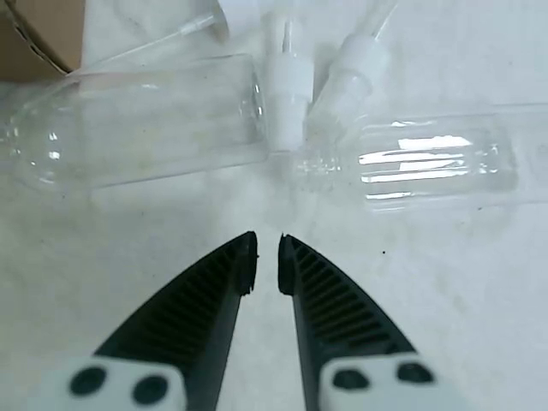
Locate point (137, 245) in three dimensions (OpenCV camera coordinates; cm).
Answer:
(-6.4, 1.8, 17.4)

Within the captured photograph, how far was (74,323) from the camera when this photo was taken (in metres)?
0.161

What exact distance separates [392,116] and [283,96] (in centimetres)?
6.1

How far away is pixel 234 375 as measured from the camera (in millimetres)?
168

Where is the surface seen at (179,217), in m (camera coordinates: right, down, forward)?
(-0.046, 0.005, 0.174)

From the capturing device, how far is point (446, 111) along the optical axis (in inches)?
7.85

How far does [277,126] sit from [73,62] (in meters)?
0.096

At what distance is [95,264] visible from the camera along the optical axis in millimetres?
171

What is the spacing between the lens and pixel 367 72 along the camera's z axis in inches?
6.94

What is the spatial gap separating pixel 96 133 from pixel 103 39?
0.145ft

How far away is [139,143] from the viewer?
17.9 centimetres

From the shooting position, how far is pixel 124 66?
0.184m

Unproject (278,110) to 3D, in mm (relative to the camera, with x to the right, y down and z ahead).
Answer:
(-1, -41, 166)

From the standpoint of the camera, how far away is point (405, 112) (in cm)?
19.7

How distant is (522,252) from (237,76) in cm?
16.4

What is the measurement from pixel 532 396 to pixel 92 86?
25.2cm

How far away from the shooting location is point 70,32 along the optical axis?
0.552 feet

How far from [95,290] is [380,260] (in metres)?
0.130
